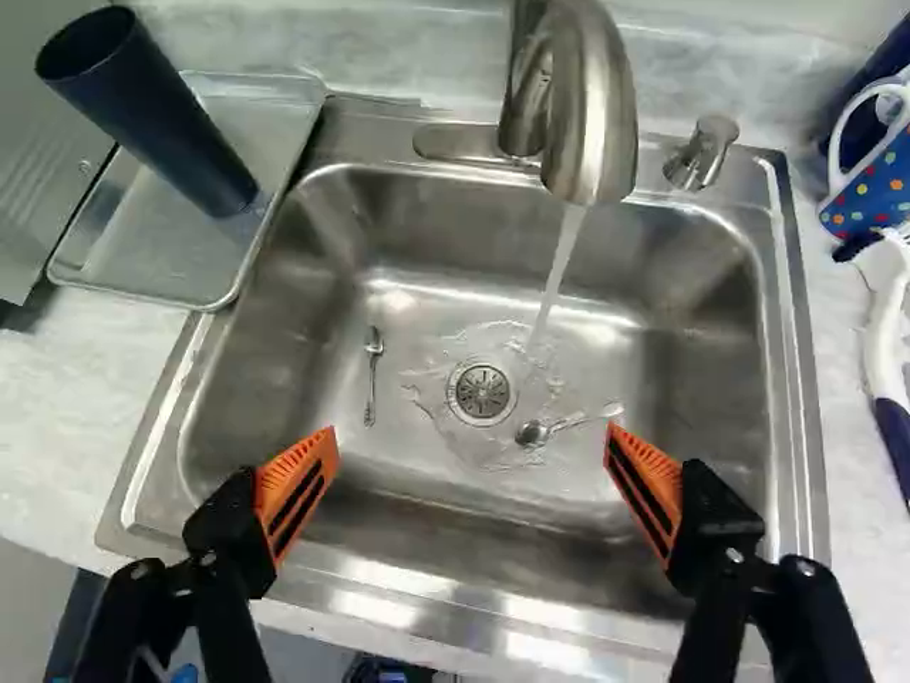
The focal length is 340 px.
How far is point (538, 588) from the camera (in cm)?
29.0
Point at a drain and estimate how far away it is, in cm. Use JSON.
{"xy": [481, 399], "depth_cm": 54.7}
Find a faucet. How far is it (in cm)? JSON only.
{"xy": [566, 113], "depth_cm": 17.5}
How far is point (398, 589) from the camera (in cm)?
28.2
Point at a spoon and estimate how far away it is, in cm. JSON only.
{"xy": [374, 345], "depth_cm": 55.8}
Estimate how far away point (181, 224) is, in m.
0.39
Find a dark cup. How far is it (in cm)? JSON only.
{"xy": [103, 63], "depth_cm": 23.0}
